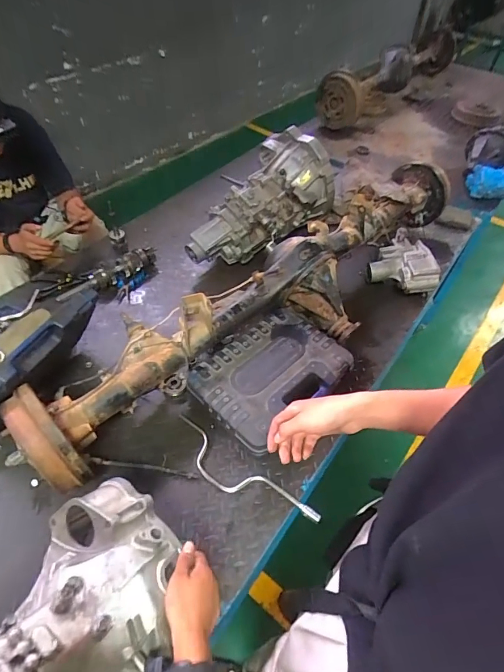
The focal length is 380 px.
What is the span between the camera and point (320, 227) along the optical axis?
1082 millimetres

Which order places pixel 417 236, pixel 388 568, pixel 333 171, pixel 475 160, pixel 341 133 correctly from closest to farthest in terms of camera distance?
pixel 388 568 → pixel 333 171 → pixel 417 236 → pixel 475 160 → pixel 341 133

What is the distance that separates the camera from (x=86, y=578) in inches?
20.82

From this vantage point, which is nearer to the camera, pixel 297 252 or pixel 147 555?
pixel 147 555

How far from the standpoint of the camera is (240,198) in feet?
4.017

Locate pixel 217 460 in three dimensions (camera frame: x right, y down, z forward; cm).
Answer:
(-8.1, 29.1, 89.3)

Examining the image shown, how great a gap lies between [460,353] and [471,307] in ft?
1.179

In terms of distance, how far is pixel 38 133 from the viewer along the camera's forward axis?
4.742ft

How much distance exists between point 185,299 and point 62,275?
65.0cm

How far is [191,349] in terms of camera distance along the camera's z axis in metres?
0.925

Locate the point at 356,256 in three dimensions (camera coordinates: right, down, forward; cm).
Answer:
(37.4, -28.5, 136.6)

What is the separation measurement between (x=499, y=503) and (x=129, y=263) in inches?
49.03

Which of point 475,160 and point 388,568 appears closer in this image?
point 388,568

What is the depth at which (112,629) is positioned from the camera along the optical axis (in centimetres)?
50.0

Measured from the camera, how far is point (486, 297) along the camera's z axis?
94.83 inches

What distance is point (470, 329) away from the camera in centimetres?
221.5

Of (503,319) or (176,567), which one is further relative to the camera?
(503,319)

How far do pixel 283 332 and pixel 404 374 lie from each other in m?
1.327

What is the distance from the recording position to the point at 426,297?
1.215m

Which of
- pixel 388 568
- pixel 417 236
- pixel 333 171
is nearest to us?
pixel 388 568

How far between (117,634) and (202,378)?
53.9 cm

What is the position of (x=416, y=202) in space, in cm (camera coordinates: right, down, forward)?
(59.8, -48.3, 138.8)

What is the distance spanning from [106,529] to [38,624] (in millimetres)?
122
